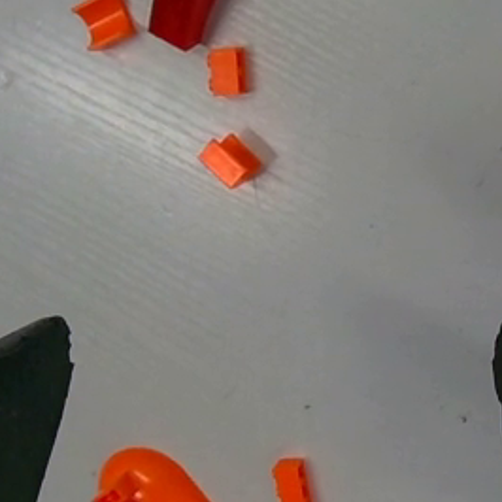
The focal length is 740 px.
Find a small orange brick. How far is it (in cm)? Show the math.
Position in the image: (229, 159)
Endpoints: (211, 141), (249, 178)
Size in the image = √((249 − 211)² + (178 − 141)²) = 53 px
Actual size ≈ 1.8 cm
Depth = focal length × actual size ÷ size in the image = 740 × 1.8 ÷ 53 = 25.1 cm
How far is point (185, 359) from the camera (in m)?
0.291
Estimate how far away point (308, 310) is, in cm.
27.0
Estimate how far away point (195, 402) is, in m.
0.295
